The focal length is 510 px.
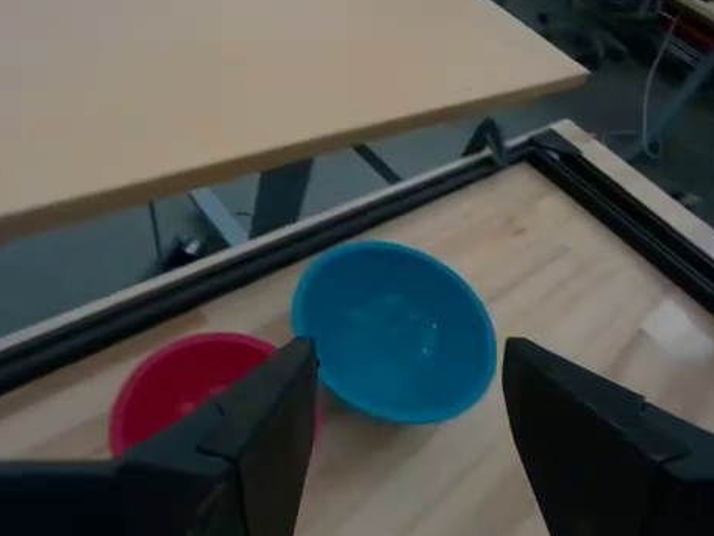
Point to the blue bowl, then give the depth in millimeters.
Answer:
(396, 333), 425 millimeters

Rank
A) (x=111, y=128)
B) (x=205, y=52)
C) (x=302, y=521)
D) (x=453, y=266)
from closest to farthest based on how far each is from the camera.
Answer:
(x=302, y=521) → (x=111, y=128) → (x=453, y=266) → (x=205, y=52)

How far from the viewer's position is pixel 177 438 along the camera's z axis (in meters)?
0.064

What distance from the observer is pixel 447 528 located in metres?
0.347

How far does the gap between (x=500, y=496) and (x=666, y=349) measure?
0.294m

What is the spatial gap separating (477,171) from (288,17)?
34.6cm

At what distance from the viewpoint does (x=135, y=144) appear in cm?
47.0

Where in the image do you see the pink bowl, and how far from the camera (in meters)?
(192, 388), 0.338 meters

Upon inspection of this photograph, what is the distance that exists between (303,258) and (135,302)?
15.6 cm

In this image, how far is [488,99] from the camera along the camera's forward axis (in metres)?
0.762

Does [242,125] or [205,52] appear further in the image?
[205,52]

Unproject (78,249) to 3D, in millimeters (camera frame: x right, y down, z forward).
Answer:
(-681, -46, 1260)

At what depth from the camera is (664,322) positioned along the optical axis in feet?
1.863

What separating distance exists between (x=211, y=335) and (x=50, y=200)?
0.182m

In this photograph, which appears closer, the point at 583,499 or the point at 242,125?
the point at 583,499

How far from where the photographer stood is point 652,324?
1.833 ft

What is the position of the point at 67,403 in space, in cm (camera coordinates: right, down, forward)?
(-19.0, 9.0, 33.7)

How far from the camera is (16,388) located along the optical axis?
0.336 meters

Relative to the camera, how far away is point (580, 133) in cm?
81.1
